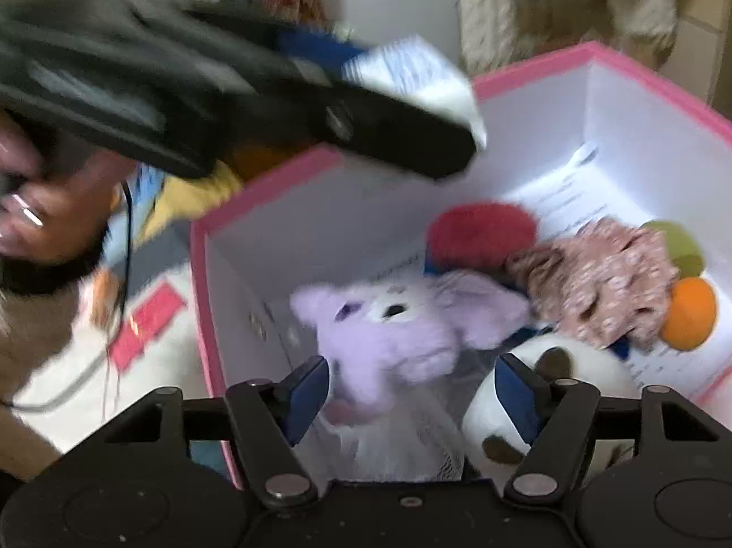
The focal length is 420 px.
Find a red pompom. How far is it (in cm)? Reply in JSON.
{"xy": [481, 235], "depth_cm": 23.1}
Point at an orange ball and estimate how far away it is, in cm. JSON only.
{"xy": [692, 313], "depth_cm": 20.0}
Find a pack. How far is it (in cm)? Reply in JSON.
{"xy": [417, 77], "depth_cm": 12.8}
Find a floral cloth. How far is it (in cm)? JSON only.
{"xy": [597, 285], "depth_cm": 17.7}
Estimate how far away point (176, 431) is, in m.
0.071
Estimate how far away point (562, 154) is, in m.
0.313
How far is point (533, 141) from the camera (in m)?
0.286
